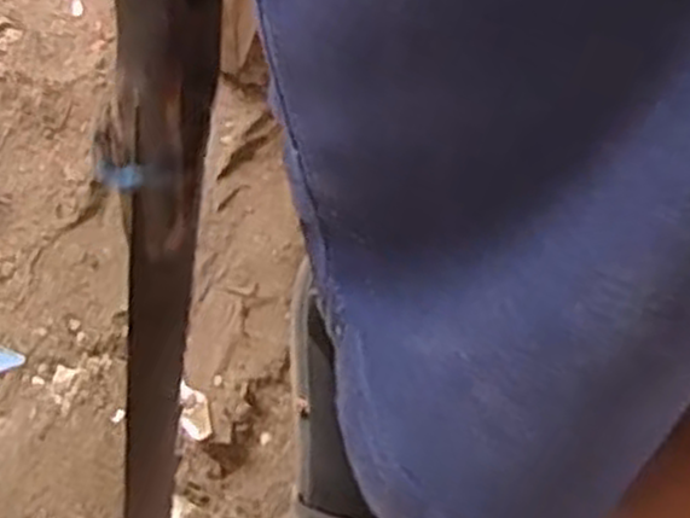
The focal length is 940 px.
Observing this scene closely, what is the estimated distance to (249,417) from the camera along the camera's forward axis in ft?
1.705

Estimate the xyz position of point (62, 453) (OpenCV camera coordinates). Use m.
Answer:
(-0.155, 0.107, 0.515)

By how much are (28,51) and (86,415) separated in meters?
0.222

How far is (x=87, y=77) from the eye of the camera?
0.554m

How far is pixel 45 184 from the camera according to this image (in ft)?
1.784

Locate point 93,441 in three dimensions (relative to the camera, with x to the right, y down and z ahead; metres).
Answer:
(-0.138, 0.100, 0.517)

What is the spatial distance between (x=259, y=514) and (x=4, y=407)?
15.2cm

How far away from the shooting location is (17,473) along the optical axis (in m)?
0.512

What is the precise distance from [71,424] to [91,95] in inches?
7.57

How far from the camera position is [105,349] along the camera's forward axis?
529 mm

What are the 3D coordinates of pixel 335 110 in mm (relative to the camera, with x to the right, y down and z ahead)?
(-2, -29, 187)

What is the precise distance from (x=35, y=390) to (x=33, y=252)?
7.8cm

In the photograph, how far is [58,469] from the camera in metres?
0.513

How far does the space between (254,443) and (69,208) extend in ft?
0.561

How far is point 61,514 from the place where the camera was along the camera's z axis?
0.509 metres

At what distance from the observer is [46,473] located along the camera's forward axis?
1.681 ft

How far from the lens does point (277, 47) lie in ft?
0.624

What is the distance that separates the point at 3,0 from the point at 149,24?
34.7 cm
